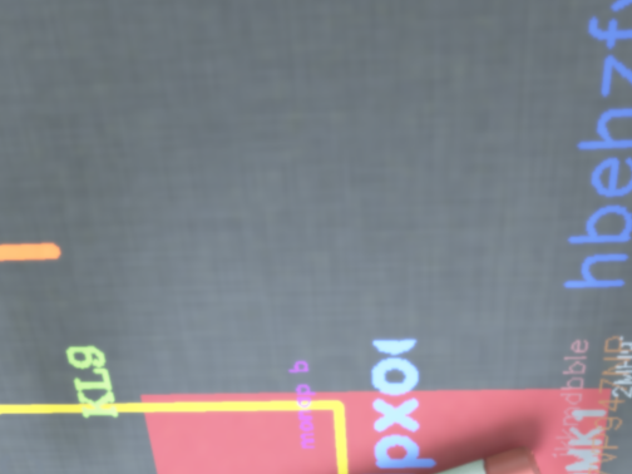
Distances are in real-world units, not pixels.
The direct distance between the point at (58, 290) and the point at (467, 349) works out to 7.6 cm.
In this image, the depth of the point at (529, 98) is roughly 10.1 cm.
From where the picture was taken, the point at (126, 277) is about 11.8 cm away.
